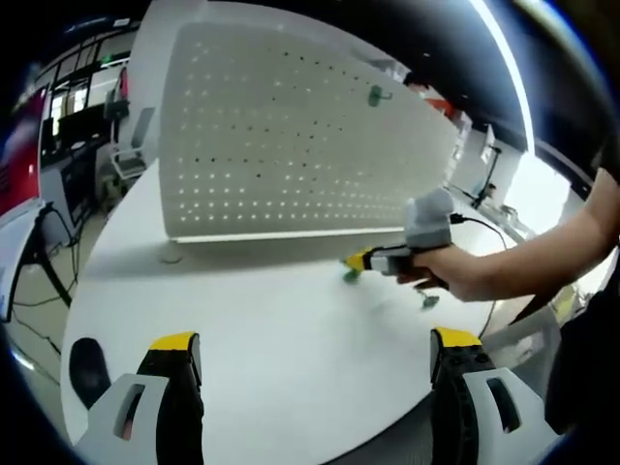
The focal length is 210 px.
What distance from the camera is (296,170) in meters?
0.344

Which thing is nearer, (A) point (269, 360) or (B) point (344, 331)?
(A) point (269, 360)

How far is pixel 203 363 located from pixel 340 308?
21.0 cm

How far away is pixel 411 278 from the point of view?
11.80 inches

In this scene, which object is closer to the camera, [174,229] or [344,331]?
[344,331]

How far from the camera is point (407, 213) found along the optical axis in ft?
0.830

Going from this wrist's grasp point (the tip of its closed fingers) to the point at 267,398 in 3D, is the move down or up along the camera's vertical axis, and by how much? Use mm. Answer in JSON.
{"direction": "down", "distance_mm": 122}

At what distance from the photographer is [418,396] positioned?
0.607 feet

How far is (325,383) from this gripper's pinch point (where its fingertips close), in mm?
141

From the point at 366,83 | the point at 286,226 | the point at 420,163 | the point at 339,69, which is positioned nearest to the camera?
the point at 339,69

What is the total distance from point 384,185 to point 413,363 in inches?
14.91

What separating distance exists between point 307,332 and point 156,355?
0.708 feet

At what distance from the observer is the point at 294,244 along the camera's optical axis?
1.349 feet

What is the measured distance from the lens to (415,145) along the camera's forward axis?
16.49 inches

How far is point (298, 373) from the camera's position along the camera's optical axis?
0.661ft

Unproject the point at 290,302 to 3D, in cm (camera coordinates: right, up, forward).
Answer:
(-3.4, -9.6, 29.0)

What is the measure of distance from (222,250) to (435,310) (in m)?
0.419

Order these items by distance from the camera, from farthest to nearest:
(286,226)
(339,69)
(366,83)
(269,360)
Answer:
(286,226), (366,83), (339,69), (269,360)

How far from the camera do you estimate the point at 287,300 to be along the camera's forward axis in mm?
291

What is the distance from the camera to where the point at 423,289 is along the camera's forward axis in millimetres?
297

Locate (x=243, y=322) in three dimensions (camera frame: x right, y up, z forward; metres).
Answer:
(-0.091, -0.111, 0.242)

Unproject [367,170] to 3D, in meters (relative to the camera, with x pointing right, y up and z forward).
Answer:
(0.114, 0.139, 0.408)

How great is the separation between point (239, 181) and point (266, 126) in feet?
0.325

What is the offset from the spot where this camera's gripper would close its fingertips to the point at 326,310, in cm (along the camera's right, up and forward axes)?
(2.3, -5.9, 16.9)

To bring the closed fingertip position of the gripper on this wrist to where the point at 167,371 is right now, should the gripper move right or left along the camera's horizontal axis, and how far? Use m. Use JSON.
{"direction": "left", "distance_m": 0.057}

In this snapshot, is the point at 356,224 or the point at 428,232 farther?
the point at 356,224

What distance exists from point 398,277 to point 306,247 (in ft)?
0.620
